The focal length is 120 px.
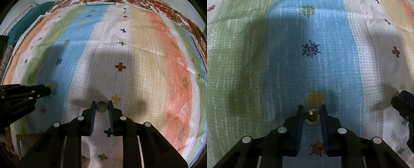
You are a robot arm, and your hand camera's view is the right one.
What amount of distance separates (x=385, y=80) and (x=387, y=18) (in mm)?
128

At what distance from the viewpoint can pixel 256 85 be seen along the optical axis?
119mm

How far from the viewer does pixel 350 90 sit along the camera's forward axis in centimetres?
13.1

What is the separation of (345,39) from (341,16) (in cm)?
3.9

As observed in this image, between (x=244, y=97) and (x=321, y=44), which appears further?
(x=321, y=44)

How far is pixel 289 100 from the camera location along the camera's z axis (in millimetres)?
122

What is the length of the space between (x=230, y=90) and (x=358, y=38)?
17.7cm

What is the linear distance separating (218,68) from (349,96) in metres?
0.167

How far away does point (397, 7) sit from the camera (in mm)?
178

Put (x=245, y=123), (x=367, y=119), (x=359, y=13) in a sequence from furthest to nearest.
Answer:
(x=359, y=13)
(x=367, y=119)
(x=245, y=123)

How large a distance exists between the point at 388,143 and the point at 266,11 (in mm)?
264

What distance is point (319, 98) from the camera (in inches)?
5.01

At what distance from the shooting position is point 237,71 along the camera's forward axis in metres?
0.117

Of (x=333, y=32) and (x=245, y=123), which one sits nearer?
(x=245, y=123)

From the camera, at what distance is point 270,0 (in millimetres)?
136

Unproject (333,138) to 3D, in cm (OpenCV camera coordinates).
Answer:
(1.6, 3.8, 7.4)

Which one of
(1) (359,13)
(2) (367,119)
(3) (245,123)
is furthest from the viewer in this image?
(1) (359,13)

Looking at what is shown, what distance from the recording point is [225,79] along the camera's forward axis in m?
0.113

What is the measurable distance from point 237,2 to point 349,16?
18.6cm

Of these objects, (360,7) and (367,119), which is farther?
(360,7)

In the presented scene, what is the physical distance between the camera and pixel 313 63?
13.1cm

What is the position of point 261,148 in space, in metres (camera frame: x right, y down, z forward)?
(-0.033, 0.044, 0.065)

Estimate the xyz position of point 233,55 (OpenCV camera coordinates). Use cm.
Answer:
(-9.6, -3.5, 11.8)
